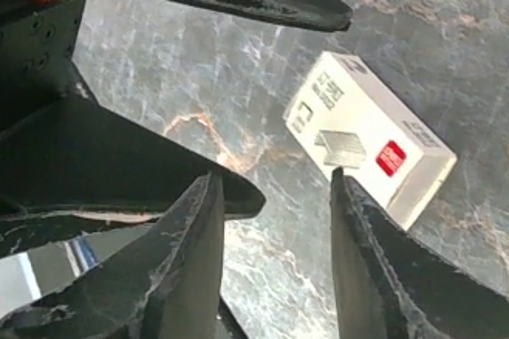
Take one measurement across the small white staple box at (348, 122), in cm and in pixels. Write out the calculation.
Actual size ≈ 5.7 cm
Edge pixels: (305, 79), (429, 202)
Size in the image = sqrt((429 - 305)^2 + (202 - 79)^2) = 175 px
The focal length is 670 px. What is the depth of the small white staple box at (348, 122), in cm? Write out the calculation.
Depth = focal length * actual size / size in the image = 670 * 5.7 / 175 = 21.8 cm
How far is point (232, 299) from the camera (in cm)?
26.3
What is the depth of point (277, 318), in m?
0.24
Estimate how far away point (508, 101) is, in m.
0.18
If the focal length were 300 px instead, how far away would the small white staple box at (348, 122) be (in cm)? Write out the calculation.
Depth = focal length * actual size / size in the image = 300 * 5.7 / 175 = 9.8 cm
